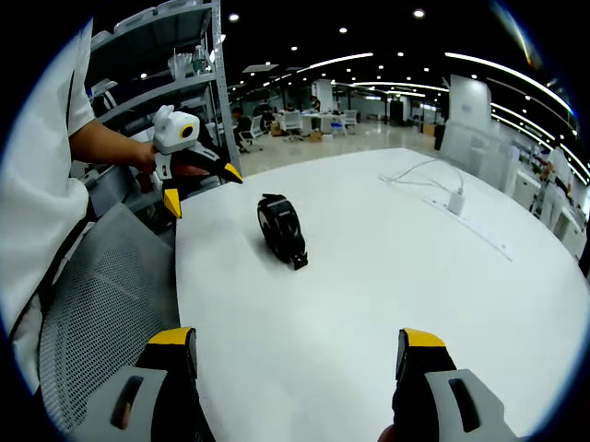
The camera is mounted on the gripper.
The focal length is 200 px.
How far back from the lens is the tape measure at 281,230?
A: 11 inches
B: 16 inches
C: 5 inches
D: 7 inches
A
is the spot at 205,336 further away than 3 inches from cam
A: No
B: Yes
B
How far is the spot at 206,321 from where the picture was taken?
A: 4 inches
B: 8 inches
B
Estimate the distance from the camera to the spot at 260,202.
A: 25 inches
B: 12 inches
B
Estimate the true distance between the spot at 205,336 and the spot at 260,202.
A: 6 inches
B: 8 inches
B
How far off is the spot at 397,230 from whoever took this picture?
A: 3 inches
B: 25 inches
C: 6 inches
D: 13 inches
D
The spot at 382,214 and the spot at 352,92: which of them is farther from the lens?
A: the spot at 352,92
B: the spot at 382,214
A
